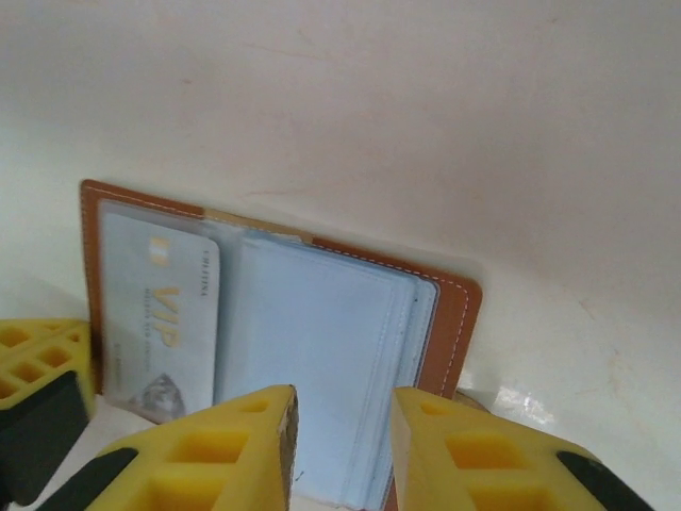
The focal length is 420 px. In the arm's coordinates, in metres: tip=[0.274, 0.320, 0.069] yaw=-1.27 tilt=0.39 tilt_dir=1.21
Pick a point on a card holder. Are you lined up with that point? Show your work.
Card holder: at (436, 302)
Where the gripper would land: (390, 322)
Offset right in the image ≈ 0.014 m
Offset up in the image ≈ 0.008 m
Image right, in the arm's axes = (cos(yaw), sin(yaw)) = (cos(-1.27), sin(-1.27)) = (0.296, -0.955)
Image up, in the arm's axes = (-sin(yaw), cos(yaw)) = (0.955, 0.296)
Move = offset right × image right + offset up × image up = 0.014 × (0.296, -0.955) + 0.008 × (0.955, 0.296) = (0.012, -0.011) m
New position = tip + move = (0.274, 0.320) + (0.012, -0.011) = (0.286, 0.309) m
Length of the move = √(0.012² + (-0.011)²) = 0.016 m
Lined up (within 0.02 m)? 0.016 < 0.02, so yes
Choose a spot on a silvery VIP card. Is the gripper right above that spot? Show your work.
Silvery VIP card: at (160, 270)
Where the gripper would land: (390, 322)
Offset right in the image ≈ -0.098 m
Offset up in the image ≈ 0.008 m
Image right, in the arm's axes = (cos(yaw), sin(yaw)) = (cos(-1.27), sin(-1.27)) = (0.296, -0.955)
Image up, in the arm's axes = (-sin(yaw), cos(yaw)) = (0.955, 0.296)
Move = offset right × image right + offset up × image up = -0.098 × (0.296, -0.955) + 0.008 × (0.955, 0.296) = (-0.021, 0.096) m
New position = tip + move = (0.274, 0.320) + (-0.021, 0.096) = (0.253, 0.416) m
Length of the move = √((-0.021)² + 0.096²) = 0.098 m
Lined up (within 0.02 m)? 0.098 ≥ 0.02, so no
